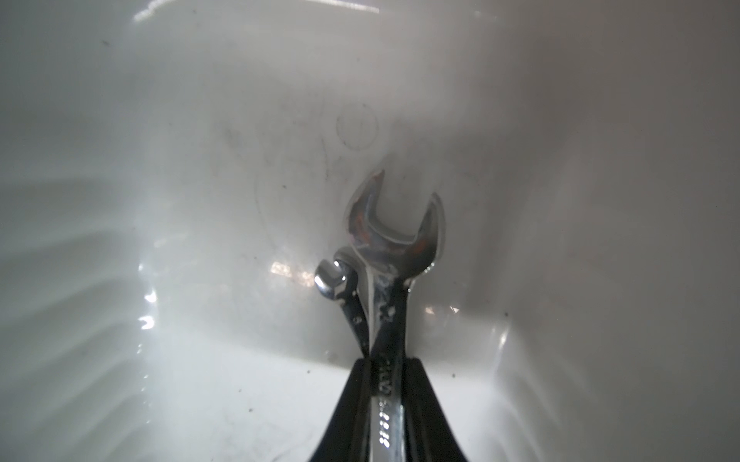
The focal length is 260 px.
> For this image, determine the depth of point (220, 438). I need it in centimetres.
10.7 cm
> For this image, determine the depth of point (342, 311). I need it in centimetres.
9.3 cm
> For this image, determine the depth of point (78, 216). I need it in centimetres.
7.6 cm
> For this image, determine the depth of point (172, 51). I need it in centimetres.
6.6 cm
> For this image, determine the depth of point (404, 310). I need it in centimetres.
8.3 cm
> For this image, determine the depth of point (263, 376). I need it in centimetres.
10.0 cm
